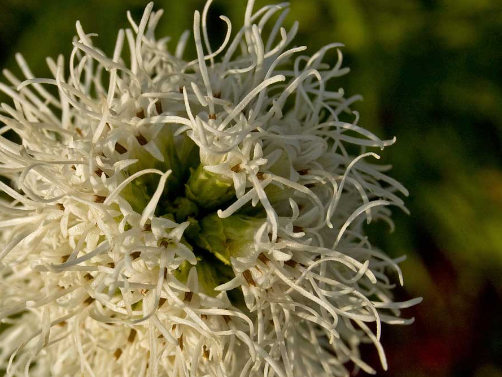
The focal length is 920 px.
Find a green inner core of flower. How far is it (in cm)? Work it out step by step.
Pixel: (196, 209)
Edge pixels: (157, 139), (241, 299)
Size in the image = sqrt((241 - 157)^2 + (299 - 139)^2) = 181 px
Real size: about 1.7 cm
Depth = focal length * real size / size in the image = 920 * 1.7 / 181 = 8.6 cm
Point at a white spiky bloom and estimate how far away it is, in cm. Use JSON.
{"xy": [177, 239], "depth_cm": 8.1}
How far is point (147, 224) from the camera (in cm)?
8.2
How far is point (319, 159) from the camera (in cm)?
8.8
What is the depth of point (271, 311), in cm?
8.3
